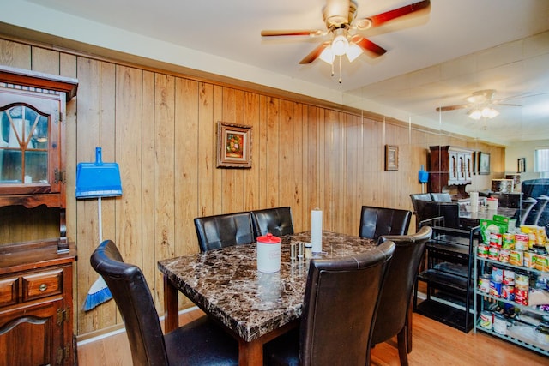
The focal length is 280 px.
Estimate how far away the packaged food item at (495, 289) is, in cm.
215.4
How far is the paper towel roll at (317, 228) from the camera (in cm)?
181.6
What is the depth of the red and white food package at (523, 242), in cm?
204.9
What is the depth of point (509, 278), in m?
2.100
